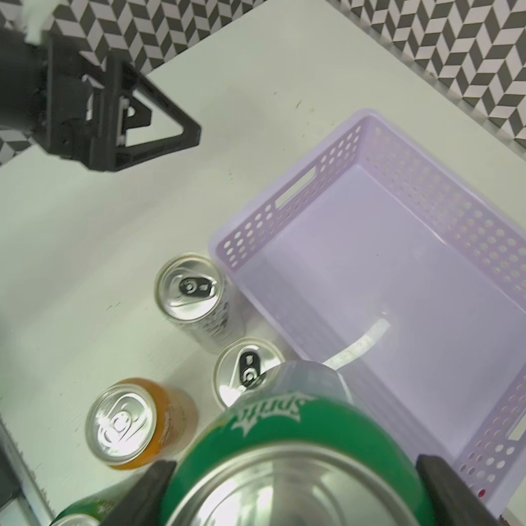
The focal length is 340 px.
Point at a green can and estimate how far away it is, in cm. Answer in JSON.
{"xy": [296, 485], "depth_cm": 6.9}
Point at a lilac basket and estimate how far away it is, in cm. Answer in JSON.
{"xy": [370, 240], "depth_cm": 43.0}
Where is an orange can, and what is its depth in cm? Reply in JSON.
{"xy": [140, 425], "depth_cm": 25.6}
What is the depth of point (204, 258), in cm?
27.4
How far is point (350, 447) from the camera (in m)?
0.073
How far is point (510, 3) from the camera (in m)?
0.399
